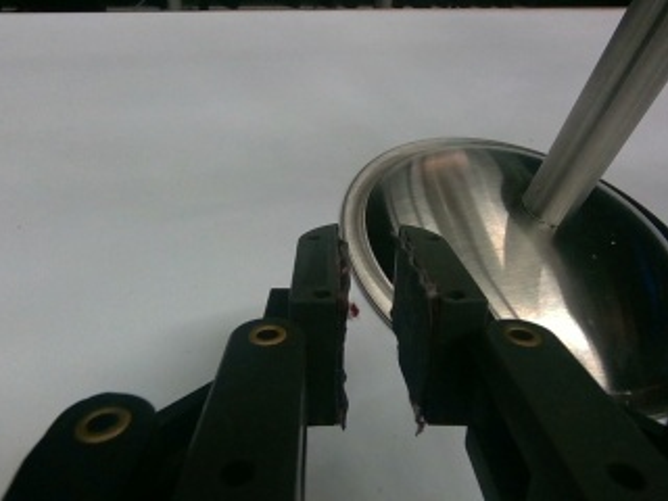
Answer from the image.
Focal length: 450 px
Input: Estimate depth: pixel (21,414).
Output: 11.4 cm
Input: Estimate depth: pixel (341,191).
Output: 19.4 cm
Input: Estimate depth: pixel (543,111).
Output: 27.2 cm
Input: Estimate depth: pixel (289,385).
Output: 6.0 cm
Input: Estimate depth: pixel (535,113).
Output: 26.9 cm
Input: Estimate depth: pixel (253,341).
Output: 7.0 cm
